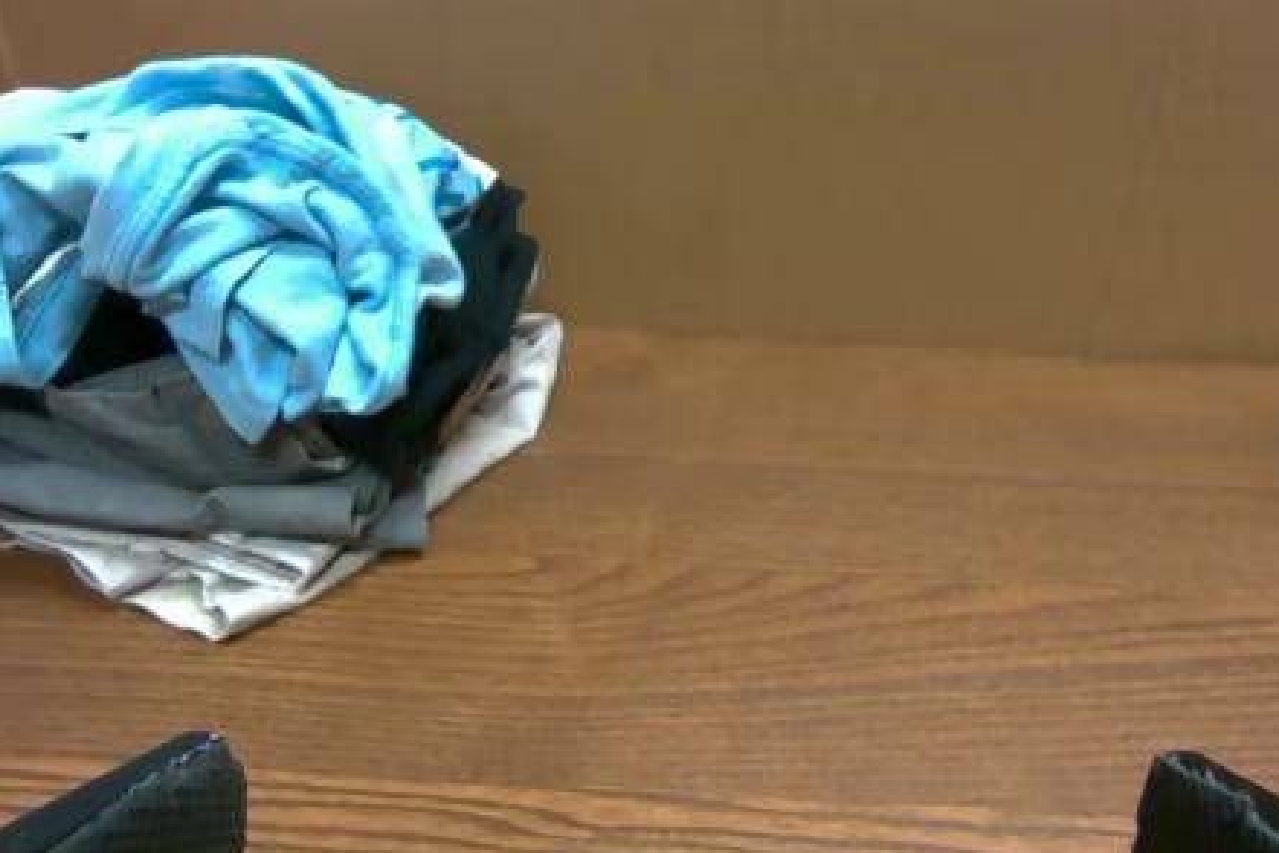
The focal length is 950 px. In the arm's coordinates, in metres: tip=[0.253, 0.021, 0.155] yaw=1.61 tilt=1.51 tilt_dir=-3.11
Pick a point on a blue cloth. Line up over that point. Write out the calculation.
Blue cloth: pixel (213, 187)
Going straight down, the gripper lands: below the picture
Gap right in the picture ≈ -0.166 m
Gap up in the picture ≈ 0.260 m
Picture right, in the arm's axes = (cos(yaw), sin(yaw)) = (cos(1.61), sin(1.61)) = (-0.039, 0.999)
Picture up, in the arm's axes = (-sin(yaw), cos(yaw)) = (-0.999, -0.039)
Move = gap right × picture right + gap up × picture up = -0.166 × (-0.039, 0.999) + 0.260 × (-0.999, -0.039) = (-0.253, -0.176) m
New position = tip + move = (0.253, 0.021) + (-0.253, -0.176) = (0.000, -0.155) m
Distance to move = √((-0.253)² + (-0.176)²) = 0.308 m
Lined up already (within 0.02 m)? 0.308 ≥ 0.02, so no
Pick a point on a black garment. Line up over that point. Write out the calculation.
Black garment: pixel (465, 335)
Going straight down, the gripper lands: below the picture
Gap right in the picture ≈ -0.095 m
Gap up in the picture ≈ 0.311 m
Picture right, in the arm's axes = (cos(yaw), sin(yaw)) = (cos(1.61), sin(1.61)) = (-0.039, 0.999)
Picture up, in the arm's axes = (-sin(yaw), cos(yaw)) = (-0.999, -0.039)
Move = gap right × picture right + gap up × picture up = -0.095 × (-0.039, 0.999) + 0.311 × (-0.999, -0.039) = (-0.307, -0.107) m
New position = tip + move = (0.253, 0.021) + (-0.307, -0.107) = (-0.054, -0.086) m
Distance to move = √((-0.307)² + (-0.107)²) = 0.325 m
Lined up already (within 0.02 m)? 0.325 ≥ 0.02, so no
